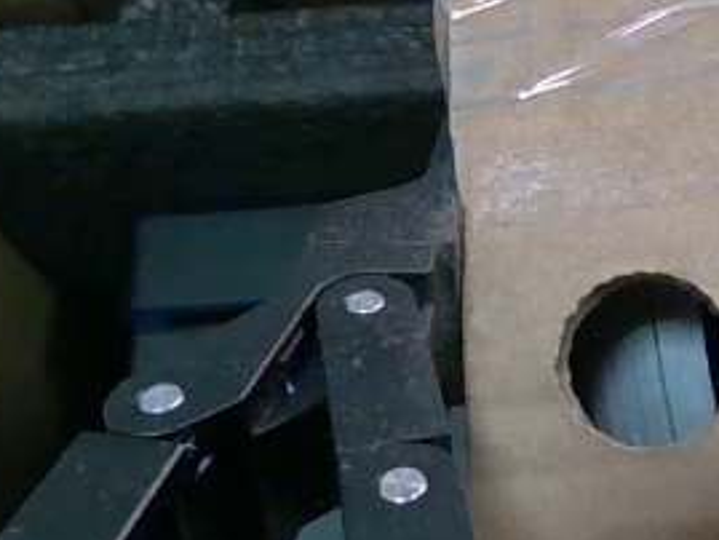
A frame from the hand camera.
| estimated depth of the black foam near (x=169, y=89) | 41.4 centimeters |
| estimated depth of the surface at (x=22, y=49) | 43.0 centimeters |
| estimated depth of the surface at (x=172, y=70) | 41.7 centimeters |
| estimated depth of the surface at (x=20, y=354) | 50.9 centimeters |
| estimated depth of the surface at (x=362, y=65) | 40.7 centimeters |
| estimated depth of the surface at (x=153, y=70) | 41.8 centimeters |
